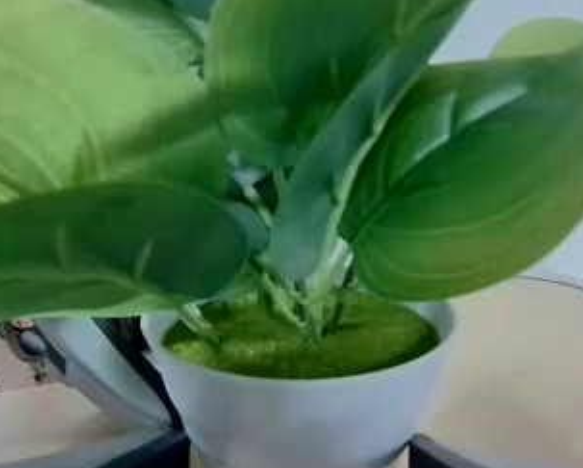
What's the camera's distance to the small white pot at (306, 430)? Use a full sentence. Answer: Seen from the camera, the small white pot at (306, 430) lies at a depth of 2.7 inches.
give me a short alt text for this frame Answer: Close-up of a broad-leaved green plant in a white pot.
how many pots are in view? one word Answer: One
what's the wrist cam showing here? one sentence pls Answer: A plant with big green leaves sits in a white pot with a mossy green surface, with dark gripper-like parts at the bottom edge and a pale, blurry background.
